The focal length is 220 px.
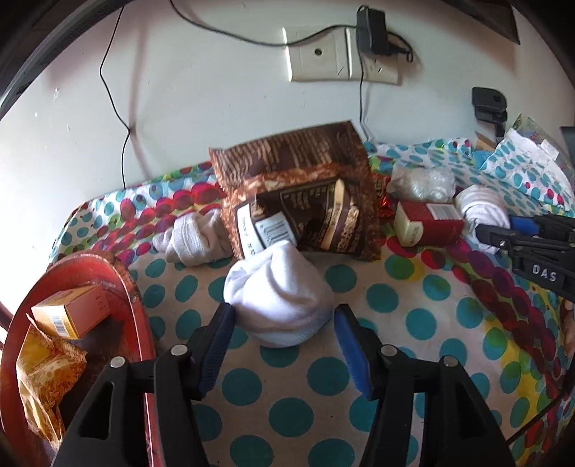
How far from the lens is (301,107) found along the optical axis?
26.9cm

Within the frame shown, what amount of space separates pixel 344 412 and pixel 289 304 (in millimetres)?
73

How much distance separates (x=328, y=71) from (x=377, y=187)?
0.602 feet

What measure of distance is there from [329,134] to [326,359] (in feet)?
0.50

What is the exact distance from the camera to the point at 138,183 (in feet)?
0.98

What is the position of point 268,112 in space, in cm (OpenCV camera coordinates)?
(-2.2, -18.9, 26.8)

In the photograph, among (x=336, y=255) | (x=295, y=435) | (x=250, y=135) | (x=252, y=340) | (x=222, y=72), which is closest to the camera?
(x=295, y=435)

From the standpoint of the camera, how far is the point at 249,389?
0.363 feet

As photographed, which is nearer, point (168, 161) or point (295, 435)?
point (295, 435)

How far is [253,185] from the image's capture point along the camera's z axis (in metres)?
0.13

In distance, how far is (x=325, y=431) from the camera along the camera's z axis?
88mm

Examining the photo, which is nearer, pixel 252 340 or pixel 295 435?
pixel 295 435

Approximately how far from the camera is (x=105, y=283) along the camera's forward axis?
179 mm

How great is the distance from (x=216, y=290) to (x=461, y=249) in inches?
8.81

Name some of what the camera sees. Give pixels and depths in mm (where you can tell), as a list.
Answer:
- yellow box (72, 313)
- polka-dot cloth (323, 377): 112 mm
- balled white sock (279, 291): 103 mm
- red tray (126, 273): 132 mm
- crumpled plastic bag (421, 183): 186 mm
- brown snack bag (302, 201): 136 mm

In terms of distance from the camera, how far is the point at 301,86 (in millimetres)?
245

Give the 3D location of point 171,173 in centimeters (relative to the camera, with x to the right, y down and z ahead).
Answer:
(-16.6, -11.0, 28.5)

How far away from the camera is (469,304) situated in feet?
0.39
